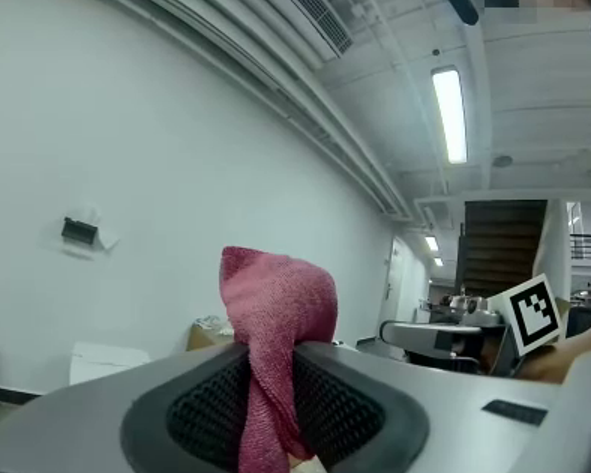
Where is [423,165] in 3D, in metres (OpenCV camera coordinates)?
(1.685, -0.905, 2.721)

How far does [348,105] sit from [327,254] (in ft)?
5.191

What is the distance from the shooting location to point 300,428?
93 mm

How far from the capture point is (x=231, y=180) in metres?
1.554

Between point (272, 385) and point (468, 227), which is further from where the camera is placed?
point (468, 227)

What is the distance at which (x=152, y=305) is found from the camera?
3.815 feet

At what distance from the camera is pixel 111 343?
3.188ft

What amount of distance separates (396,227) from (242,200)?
3538mm

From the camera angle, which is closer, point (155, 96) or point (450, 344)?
point (450, 344)

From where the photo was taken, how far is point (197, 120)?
1.328 metres

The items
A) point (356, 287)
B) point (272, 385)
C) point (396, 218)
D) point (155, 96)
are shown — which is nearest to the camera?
point (272, 385)

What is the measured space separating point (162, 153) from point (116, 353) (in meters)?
1.167

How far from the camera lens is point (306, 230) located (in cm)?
220.8

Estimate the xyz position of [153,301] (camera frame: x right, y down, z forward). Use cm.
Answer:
(-83.4, 39.2, 116.9)

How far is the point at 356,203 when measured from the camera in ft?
9.827

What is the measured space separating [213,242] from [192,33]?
1.515 meters

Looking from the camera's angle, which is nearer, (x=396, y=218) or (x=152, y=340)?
(x=152, y=340)

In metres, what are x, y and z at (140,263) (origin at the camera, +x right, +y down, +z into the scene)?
(-0.876, 0.159, 1.110)

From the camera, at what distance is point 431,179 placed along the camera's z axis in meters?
2.948

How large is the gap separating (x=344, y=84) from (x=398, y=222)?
3.076 metres

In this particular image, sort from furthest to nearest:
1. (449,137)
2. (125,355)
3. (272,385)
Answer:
1. (449,137)
2. (125,355)
3. (272,385)

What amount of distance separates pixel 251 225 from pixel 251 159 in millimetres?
518

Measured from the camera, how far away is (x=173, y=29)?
1.049m
